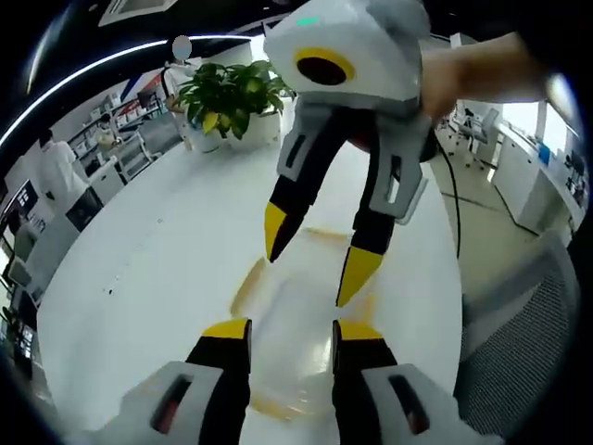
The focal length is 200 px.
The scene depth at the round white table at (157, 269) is 29 centimetres.
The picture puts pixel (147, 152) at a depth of 221 centimetres.
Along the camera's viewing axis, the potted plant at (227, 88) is 42 centimetres out.
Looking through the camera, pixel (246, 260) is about 29 centimetres away.
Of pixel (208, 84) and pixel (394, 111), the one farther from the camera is pixel (208, 84).
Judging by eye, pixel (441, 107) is 8 centimetres from the camera.
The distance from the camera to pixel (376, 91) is 7 centimetres.
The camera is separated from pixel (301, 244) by 30 centimetres.
